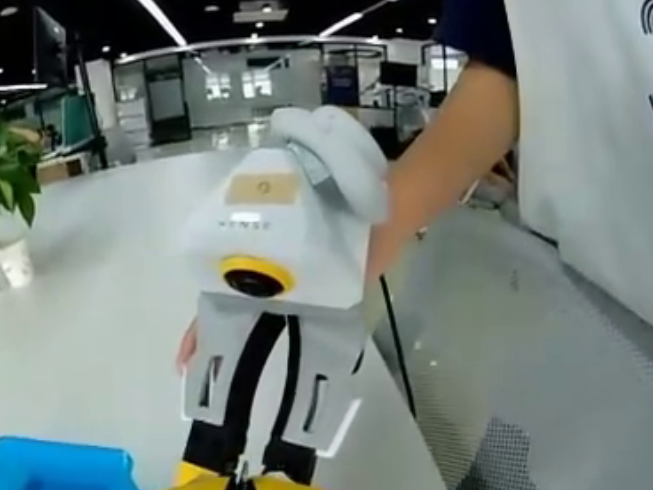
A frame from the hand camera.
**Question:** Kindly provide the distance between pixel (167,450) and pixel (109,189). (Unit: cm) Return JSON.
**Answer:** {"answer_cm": 112.7}

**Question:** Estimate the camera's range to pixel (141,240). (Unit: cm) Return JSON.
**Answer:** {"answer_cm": 65.1}

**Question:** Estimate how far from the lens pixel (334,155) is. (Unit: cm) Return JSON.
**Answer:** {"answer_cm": 13.4}

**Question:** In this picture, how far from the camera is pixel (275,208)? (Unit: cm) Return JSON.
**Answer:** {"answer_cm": 12.5}

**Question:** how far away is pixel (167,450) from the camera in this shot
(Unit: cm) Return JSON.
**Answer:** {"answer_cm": 24.0}

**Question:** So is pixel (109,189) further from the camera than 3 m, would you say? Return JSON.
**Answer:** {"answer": false}

